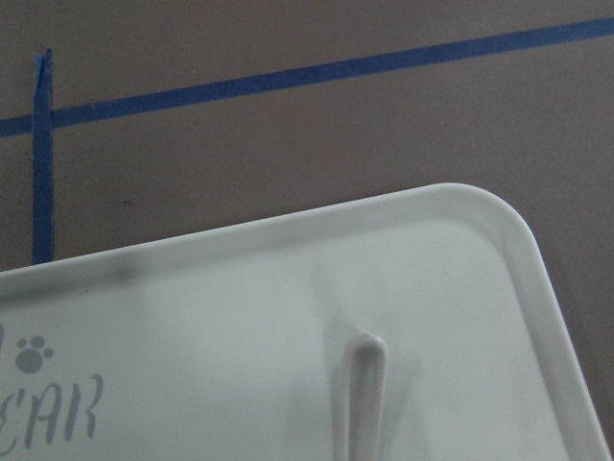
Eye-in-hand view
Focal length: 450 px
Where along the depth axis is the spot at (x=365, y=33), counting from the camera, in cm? 22.3 cm
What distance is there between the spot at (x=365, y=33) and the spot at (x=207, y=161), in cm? 10.2 cm
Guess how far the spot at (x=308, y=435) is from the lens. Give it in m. 0.175 m
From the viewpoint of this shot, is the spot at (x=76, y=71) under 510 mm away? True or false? true
